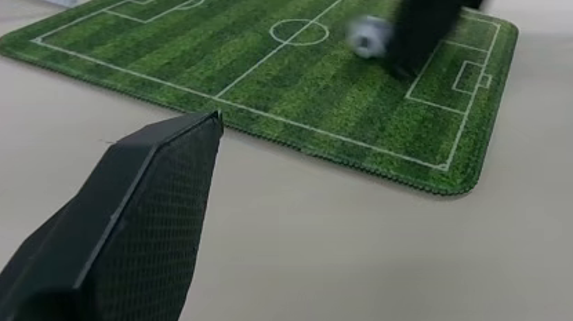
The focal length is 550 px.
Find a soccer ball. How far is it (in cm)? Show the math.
Position in the image: (369, 30)
Edge pixels: (348, 37), (390, 37)
Apparent span = 390 - 348 = 42 px
True span: about 2.2 cm
Distance from the camera = focal length * true span / apparent span = 550 * 2.2 / 42 = 28.8 cm
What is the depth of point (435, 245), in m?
0.186
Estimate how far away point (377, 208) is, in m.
0.198
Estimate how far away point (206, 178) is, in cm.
9.4
